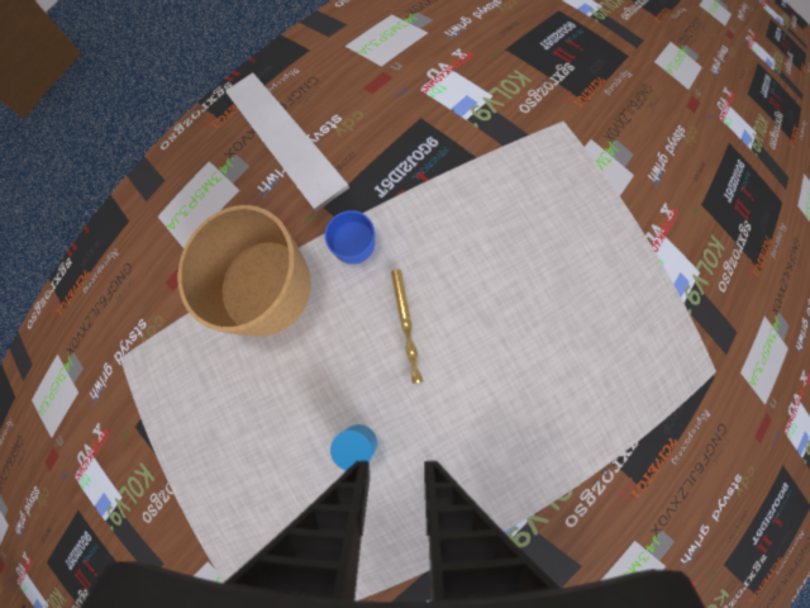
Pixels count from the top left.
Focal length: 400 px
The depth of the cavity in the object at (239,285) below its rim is 6 cm.
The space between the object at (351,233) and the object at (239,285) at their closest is 2 cm.
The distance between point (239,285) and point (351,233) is 9 cm.
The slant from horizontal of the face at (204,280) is 86°.
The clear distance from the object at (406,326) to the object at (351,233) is 2 cm.
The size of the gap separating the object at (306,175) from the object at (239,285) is 3 cm.
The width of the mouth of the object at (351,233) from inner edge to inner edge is 3 cm.
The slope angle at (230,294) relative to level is 0°.
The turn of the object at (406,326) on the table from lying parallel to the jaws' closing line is 80°.
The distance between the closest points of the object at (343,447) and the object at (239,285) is 8 cm.
